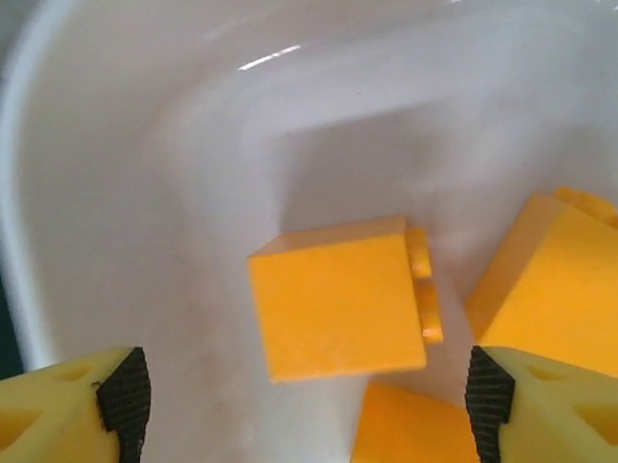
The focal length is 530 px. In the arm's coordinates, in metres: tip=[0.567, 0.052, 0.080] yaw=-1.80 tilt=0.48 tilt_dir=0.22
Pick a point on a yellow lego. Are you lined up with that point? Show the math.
Yellow lego: at (342, 306)
Going straight down, the gripper lands at: (335, 324)
Offset right in the picture: about 0.002 m
Offset up in the picture: about 0.004 m
Picture right, in the arm's axes = (cos(yaw), sin(yaw)) = (cos(-1.80), sin(-1.80)) = (-0.227, -0.974)
Picture up, in the arm's axes = (-sin(yaw), cos(yaw)) = (0.974, -0.227)
Move = offset right * picture right + offset up * picture up = 0.002 * (-0.227, -0.974) + 0.004 * (0.974, -0.227) = (0.003, -0.003) m
Target = tip + move = (0.567, 0.052) + (0.003, -0.003) = (0.570, 0.049) m
Distance to move = sqrt(0.003^2 + (-0.003)^2) = 0.004 m
Lined up (within 0.02 m)? 0.004 < 0.02, so yes
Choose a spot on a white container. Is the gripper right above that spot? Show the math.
White container: at (431, 36)
Going straight down, the gripper lands at: (335, 324)
Offset right in the picture: about 0.022 m
Offset up in the picture: about 0.071 m
Picture right, in the arm's axes = (cos(yaw), sin(yaw)) = (cos(-1.80), sin(-1.80)) = (-0.227, -0.974)
Picture up, in the arm's axes = (-sin(yaw), cos(yaw)) = (0.974, -0.227)
Move = offset right * picture right + offset up * picture up = 0.022 * (-0.227, -0.974) + 0.071 * (0.974, -0.227) = (0.064, -0.038) m
Target = tip + move = (0.567, 0.052) + (0.064, -0.038) = (0.631, 0.014) m
Distance to move = sqrt(0.064^2 + (-0.038)^2) = 0.074 m
Lined up (within 0.02 m)? 0.074 >= 0.02, so no
